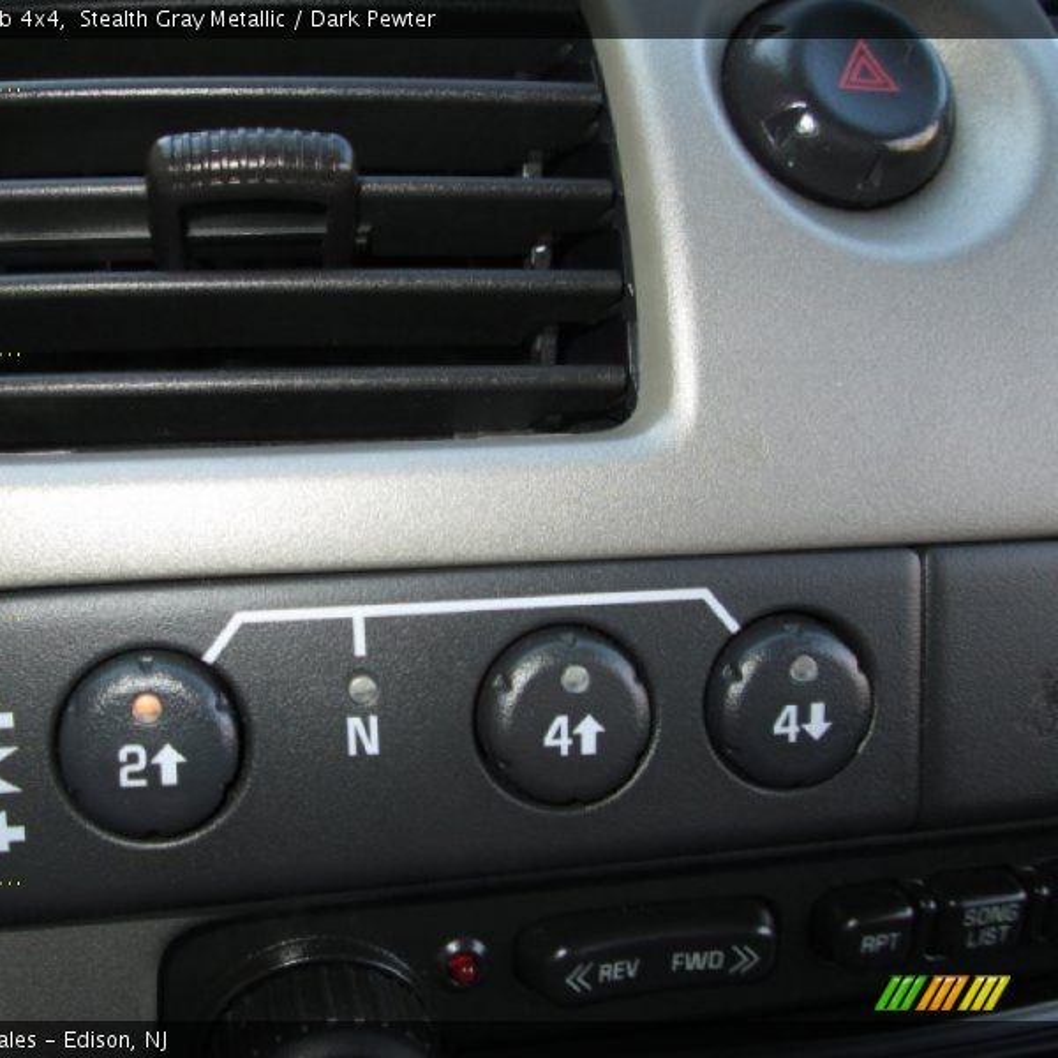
Query: What is the depth value of the selector button near (646, 951) in inches? Use a full sentence.
Result: Along the camera's viewing axis, the selector button near (646, 951) is 8.0 inches out.
Query: How far away does the surface at (55, 53) sit from the point where this was shot in inches? Use a full sentence.
Result: Relative to the camera, the surface at (55, 53) sits at a depth of 8.3 inches.
Query: Depth of the surface at (822, 156) from the viewer in inches? Use a full sentence.
Result: The distance from the camera to the surface at (822, 156) comes out to 7.9 inches.
Query: What's the distance between the vent adjustment slider near (251, 184) and the selector button near (646, 951) in inches? Use a full sentence.
Result: Going straight from the vent adjustment slider near (251, 184) to the selector button near (646, 951) covers 3.9 inches.
Query: What's the z-distance of the vent adjustment slider near (251, 184) from the camera in inches? Use a full sentence.
Result: The vent adjustment slider near (251, 184) appears at a camera distance of 7.4 inches.
Query: What's the 3D distance the 4x4 control panel near (390, 727) to the surface at (55, 53) in inches? Use a full sentence.
Result: Going straight from the 4x4 control panel near (390, 727) to the surface at (55, 53) covers 3.6 inches.
Query: camera to the 4x4 control panel near (390, 727) distance pls
(in inches) Use a full sentence.
Result: From the lens, the 4x4 control panel near (390, 727) is about 7.5 inches away.
Query: Tell me the distance from the viewpoint to the surface at (819, 464). (in inches) Use a full sentence.
Result: The range from the camera to the surface at (819, 464) is 7.7 inches.
